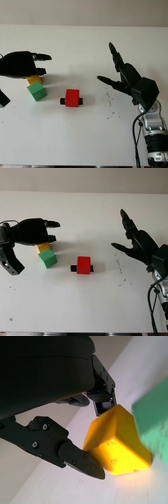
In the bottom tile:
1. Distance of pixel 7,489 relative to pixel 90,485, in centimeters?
45 centimeters
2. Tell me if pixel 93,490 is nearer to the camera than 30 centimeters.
yes
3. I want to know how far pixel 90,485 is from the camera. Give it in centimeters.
19 centimeters
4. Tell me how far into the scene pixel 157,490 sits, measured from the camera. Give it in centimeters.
12 centimeters
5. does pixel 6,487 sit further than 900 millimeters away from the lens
no
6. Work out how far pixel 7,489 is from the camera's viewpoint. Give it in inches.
20 inches
